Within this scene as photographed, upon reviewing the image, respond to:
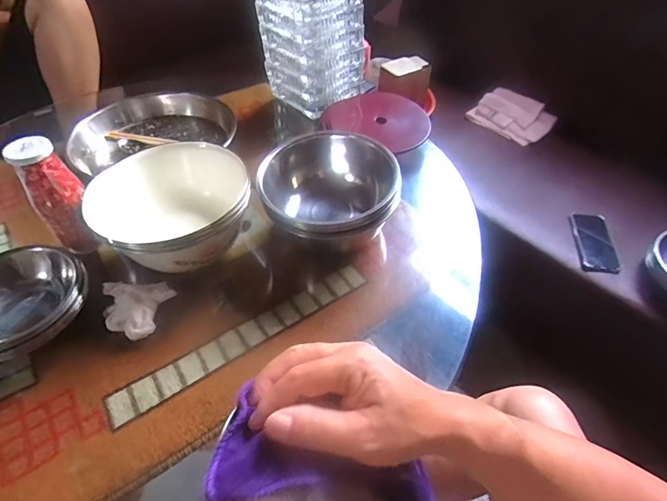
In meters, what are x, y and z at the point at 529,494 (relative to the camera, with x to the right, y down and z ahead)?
(0.152, 0.188, 0.310)

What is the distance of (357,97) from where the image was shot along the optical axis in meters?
0.92

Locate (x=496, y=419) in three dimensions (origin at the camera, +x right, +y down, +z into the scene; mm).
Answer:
(122, 126, 301)

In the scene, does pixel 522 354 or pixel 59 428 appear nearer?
pixel 59 428

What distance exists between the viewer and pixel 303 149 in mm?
573

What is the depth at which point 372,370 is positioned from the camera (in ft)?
0.93

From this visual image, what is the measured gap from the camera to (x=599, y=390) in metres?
0.86

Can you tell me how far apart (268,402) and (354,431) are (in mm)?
62

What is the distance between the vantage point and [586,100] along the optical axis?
1012 mm

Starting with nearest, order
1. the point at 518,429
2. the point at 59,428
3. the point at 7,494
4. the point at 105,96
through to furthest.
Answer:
1. the point at 518,429
2. the point at 7,494
3. the point at 59,428
4. the point at 105,96

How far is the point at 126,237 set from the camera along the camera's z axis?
0.53 meters

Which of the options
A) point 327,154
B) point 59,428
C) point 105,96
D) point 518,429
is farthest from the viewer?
point 105,96

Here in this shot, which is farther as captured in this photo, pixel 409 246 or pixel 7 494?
pixel 409 246

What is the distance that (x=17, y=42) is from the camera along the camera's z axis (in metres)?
1.00

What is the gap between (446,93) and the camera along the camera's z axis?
127.4 centimetres

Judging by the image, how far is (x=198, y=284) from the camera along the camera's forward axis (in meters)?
0.60

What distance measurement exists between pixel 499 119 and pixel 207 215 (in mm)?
944

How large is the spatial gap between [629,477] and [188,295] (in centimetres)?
52.8

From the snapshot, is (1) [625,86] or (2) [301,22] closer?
(2) [301,22]

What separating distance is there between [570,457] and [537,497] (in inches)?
1.57

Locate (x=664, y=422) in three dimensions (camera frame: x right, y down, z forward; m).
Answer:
(0.661, 0.343, 0.784)

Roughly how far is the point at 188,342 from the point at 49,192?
25.5 centimetres

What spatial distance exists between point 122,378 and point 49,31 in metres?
0.88
